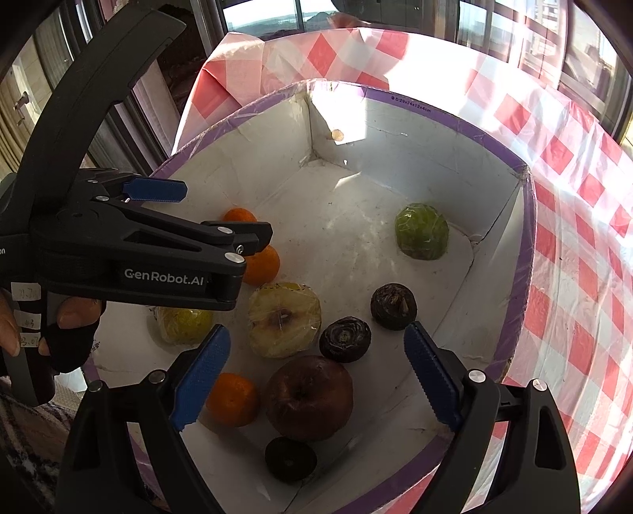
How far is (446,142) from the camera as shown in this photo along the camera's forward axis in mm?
180

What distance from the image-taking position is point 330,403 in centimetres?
13.1

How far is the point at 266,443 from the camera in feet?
0.52

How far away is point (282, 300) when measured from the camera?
0.625 feet

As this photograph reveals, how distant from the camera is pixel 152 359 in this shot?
171 millimetres

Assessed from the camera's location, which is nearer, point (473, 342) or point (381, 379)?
point (473, 342)

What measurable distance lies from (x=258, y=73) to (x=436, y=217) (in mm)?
242

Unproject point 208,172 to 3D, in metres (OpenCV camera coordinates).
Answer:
(-0.106, -0.089, 0.210)

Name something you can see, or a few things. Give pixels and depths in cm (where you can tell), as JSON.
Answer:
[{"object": "dark red apple", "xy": [309, 397], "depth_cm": 13.3}, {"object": "red-and-white checked tablecloth", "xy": [574, 198]}]

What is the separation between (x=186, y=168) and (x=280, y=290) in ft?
0.47

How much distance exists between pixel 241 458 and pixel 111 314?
16.5cm

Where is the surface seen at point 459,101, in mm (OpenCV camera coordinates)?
(236, -269, 289)

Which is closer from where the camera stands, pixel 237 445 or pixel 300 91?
pixel 237 445

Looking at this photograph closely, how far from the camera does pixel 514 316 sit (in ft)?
0.27

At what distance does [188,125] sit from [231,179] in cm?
7.6

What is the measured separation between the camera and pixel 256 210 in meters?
0.28

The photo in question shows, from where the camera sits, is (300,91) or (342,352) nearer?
(342,352)

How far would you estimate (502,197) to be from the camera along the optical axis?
0.16m
